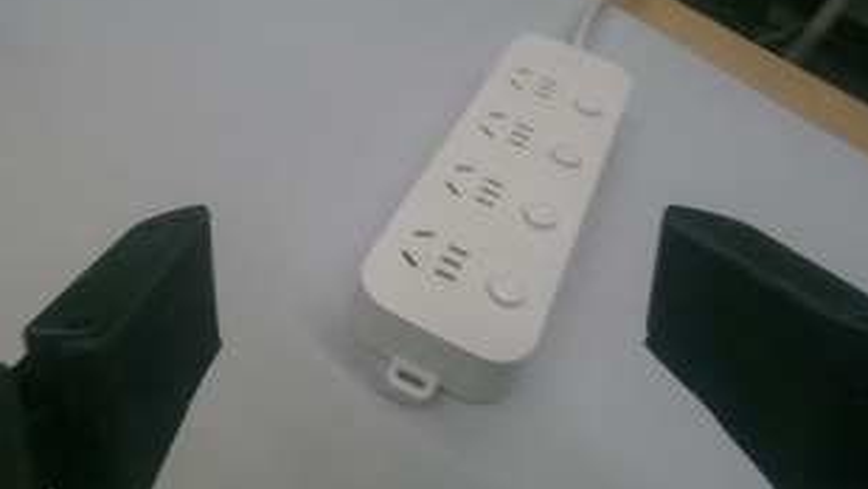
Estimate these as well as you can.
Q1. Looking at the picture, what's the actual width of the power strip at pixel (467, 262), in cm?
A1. That'd be about 6.6 centimeters.

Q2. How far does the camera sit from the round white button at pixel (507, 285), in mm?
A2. It's 220 millimeters away.

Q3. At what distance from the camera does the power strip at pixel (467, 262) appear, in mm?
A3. 226 millimeters, roughly.

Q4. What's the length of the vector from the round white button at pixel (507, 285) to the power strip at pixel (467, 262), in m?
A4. Around 0.016 meters, point to point.

